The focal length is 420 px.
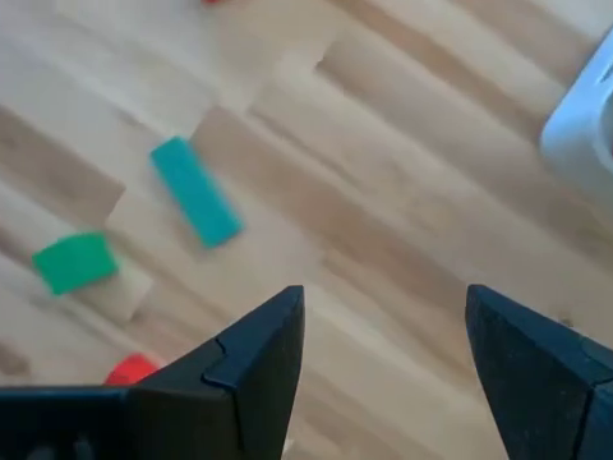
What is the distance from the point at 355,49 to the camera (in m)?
0.28

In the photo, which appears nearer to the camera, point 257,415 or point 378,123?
point 257,415

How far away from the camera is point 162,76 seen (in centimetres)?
28.9

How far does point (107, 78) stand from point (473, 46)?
0.25 m

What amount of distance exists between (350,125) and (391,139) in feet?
0.10

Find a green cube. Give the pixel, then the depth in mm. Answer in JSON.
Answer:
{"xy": [75, 260], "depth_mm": 275}

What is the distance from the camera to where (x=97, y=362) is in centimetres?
31.0

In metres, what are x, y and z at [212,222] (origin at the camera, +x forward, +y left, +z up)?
(0.282, 0.061, 0.005)

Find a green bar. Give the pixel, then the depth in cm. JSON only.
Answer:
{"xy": [197, 192], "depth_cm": 28.1}

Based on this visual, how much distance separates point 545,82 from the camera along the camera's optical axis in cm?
26.5

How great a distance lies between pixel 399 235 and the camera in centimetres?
28.3

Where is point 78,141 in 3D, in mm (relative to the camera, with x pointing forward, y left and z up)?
(299, 154, 61)

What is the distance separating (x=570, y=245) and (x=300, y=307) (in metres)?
0.26

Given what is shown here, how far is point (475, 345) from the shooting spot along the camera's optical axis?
0.10 m

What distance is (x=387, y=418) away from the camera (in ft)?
0.96

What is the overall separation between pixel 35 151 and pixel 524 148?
0.34m

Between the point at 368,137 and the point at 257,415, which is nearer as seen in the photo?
the point at 257,415

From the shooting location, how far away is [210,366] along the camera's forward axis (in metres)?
0.07
